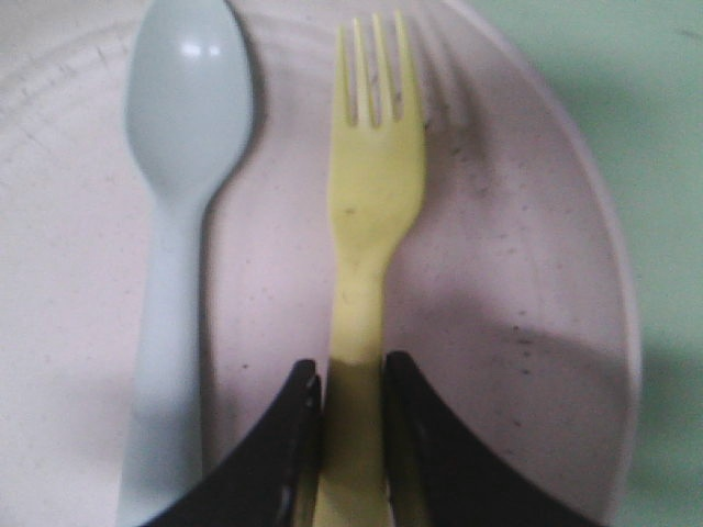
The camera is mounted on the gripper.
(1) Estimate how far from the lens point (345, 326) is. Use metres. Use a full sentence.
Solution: In this image, the depth of point (345, 326) is roughly 0.116 m.
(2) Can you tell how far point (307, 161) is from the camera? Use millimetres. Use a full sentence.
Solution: Seen from the camera, point (307, 161) lies at a depth of 149 mm.
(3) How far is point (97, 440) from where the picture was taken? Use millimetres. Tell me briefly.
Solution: The camera is separated from point (97, 440) by 143 mm.
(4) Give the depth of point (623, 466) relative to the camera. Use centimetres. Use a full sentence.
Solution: From the viewpoint of this photo, point (623, 466) is 12.4 cm away.
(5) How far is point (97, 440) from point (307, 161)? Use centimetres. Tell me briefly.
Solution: The Euclidean distance from point (97, 440) to point (307, 161) measures 9.2 cm.
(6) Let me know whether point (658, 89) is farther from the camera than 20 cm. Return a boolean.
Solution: False
